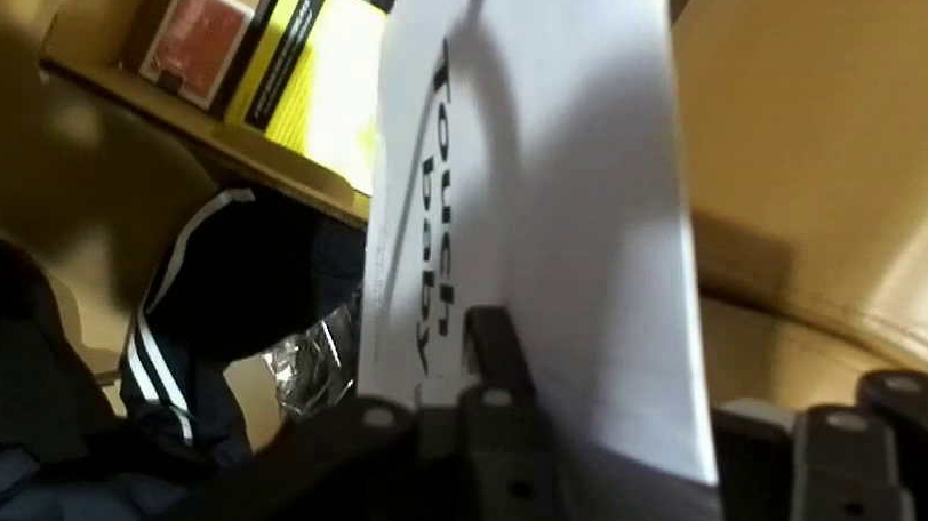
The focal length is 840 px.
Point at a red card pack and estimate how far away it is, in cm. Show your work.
Pixel: (196, 41)
Edges: (160, 25), (232, 59)
Size in pixels = sqrt((232 - 160)**2 + (59 - 25)**2) = 80 px
True size ~ 6.7 cm
Distance from the camera = focal length * true size / size in pixels = 840 * 6.7 / 80 = 70.3 cm
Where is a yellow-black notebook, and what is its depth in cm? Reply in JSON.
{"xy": [324, 59], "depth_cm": 70.0}
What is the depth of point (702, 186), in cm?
46.8
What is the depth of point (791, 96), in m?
0.434
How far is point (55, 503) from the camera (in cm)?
54.2
